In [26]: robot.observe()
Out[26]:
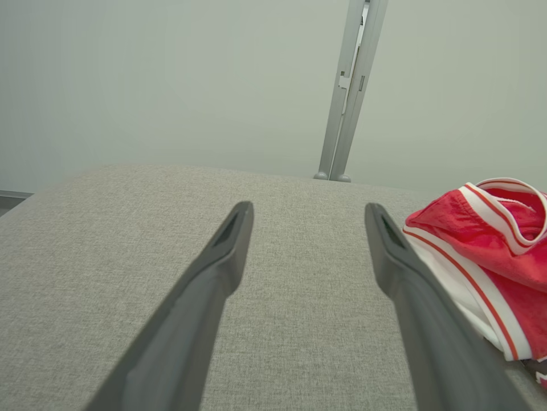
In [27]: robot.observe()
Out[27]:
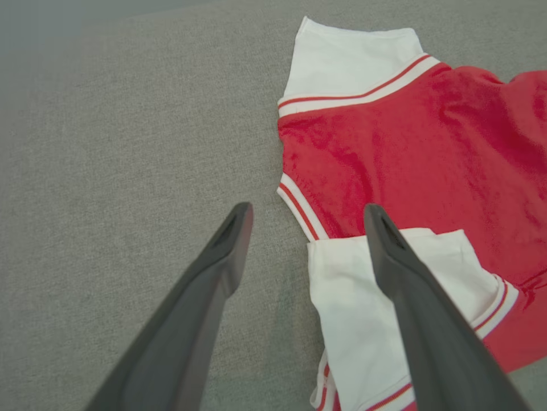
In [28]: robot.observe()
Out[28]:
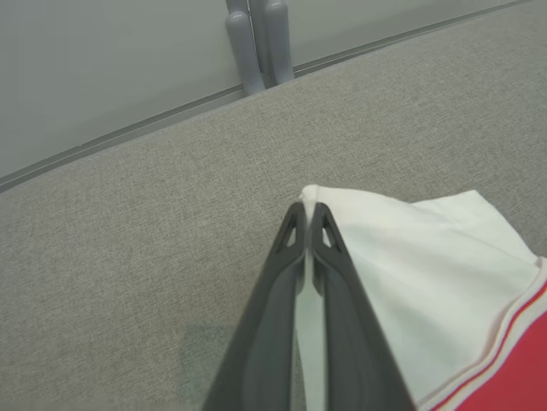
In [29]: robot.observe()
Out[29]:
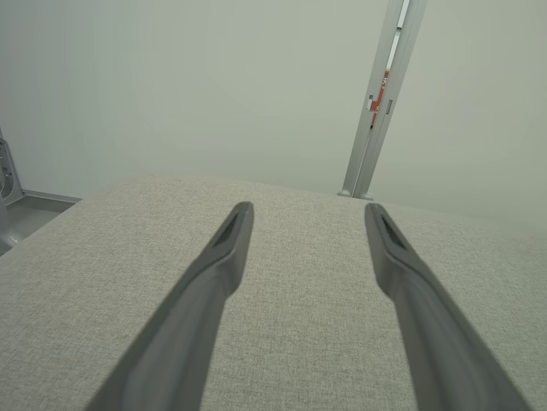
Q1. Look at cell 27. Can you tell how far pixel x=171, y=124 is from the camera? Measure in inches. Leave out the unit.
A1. 10.1

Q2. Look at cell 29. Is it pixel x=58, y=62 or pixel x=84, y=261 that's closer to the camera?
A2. pixel x=84, y=261

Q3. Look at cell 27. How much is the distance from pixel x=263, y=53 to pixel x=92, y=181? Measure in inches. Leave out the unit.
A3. 7.9

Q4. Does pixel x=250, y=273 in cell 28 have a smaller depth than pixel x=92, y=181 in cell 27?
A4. yep

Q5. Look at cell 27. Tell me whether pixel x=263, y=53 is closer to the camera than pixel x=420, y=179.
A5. nope

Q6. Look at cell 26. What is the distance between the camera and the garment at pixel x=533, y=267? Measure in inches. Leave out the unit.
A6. 7.1

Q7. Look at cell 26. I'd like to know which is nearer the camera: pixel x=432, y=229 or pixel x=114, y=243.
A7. pixel x=432, y=229

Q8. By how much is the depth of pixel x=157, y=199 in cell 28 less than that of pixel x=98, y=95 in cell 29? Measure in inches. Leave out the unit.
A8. 20.6

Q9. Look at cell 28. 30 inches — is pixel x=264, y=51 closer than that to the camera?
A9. yep

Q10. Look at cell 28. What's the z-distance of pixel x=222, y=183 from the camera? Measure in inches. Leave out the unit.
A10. 8.5

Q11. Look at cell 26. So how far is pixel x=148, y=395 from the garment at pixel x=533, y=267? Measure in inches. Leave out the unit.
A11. 9.6

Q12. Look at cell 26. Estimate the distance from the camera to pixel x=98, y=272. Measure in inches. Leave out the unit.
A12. 10.1

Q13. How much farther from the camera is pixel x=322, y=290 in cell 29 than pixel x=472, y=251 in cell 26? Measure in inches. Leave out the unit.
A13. 2.6

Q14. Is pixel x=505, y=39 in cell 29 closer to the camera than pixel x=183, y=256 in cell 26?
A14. nope

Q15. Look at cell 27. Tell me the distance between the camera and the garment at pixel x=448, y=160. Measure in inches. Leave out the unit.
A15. 8.8

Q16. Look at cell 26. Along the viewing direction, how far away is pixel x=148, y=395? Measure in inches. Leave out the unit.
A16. 2.1

